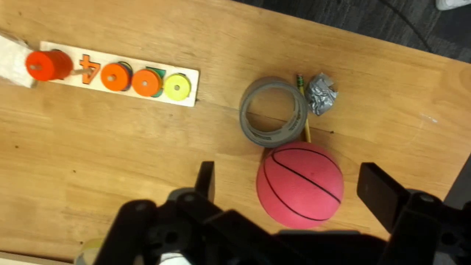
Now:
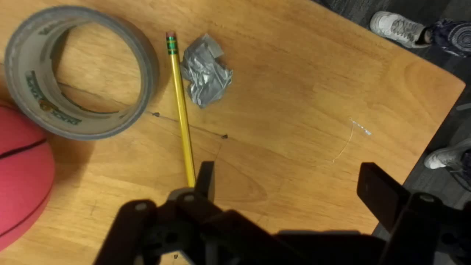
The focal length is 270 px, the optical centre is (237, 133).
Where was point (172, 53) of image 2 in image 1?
[300, 86]
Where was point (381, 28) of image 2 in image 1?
hidden
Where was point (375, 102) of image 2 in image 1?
[438, 99]
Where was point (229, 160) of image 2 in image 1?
[335, 147]
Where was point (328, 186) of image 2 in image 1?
[406, 161]
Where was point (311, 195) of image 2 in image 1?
[394, 168]
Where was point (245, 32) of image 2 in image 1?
[343, 66]
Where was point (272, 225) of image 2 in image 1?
hidden
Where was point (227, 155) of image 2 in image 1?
[334, 144]
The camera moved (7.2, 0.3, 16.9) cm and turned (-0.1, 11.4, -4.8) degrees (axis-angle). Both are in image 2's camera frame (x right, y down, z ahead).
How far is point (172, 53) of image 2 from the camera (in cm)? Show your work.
Match in image 1: (300, 86)
Lens distortion: small
With the camera's turn undone = (300, 86) rotated by (0.1, -11.4, 4.8) degrees = (249, 90)
Disparity in x = 249 − 172 = 77 px
Pixels from centre = 249 − 237 = 12 px
Depth = (focal length × move right − pixels from centre × move ahead) ÷ disparity = (270 × 7.2 − 12 × 16.9) ÷ 77 = (1944 − 202.8) ÷ 77 = 1741.2 ÷ 77 = 22.6 cm
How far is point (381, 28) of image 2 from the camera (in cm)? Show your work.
Match in image 1: hidden, so can't triangulate
Depth ≈ 115.9 cm
